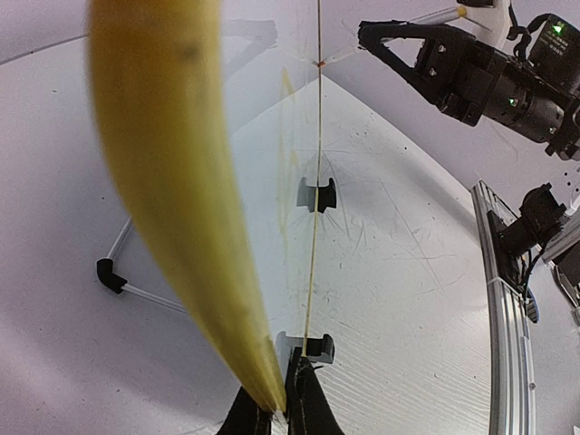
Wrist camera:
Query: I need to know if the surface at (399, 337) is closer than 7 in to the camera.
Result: No.
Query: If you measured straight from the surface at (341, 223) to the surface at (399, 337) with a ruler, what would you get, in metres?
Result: Around 0.132 m.
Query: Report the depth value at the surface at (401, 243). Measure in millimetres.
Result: Around 351 mm.
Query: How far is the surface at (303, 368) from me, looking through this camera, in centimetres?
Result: Around 8.3 cm.
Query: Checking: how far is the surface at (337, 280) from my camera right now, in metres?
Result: Around 0.271 m.
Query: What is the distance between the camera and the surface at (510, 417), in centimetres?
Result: Around 23.8 cm.
